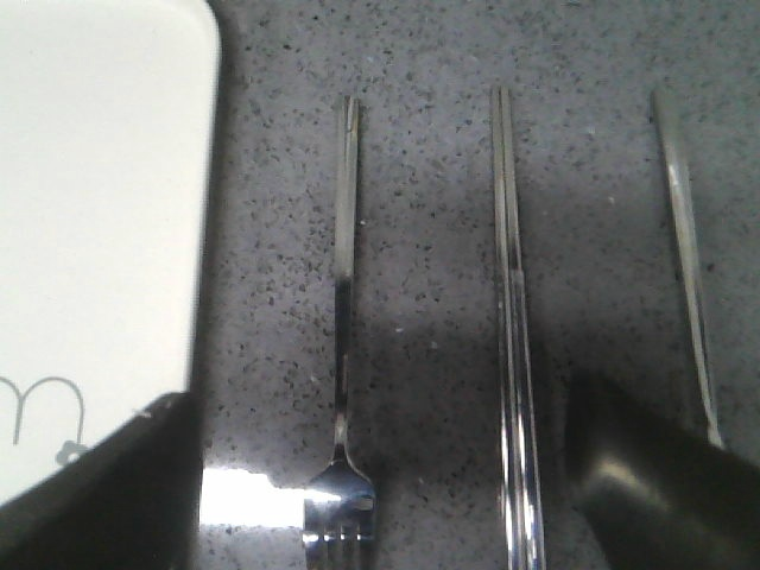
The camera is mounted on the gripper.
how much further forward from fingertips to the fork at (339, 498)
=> 6.0 cm
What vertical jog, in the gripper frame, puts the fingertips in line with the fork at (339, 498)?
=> Down 7.0 cm
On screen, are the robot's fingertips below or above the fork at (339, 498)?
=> Above
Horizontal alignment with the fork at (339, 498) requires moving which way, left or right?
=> Left
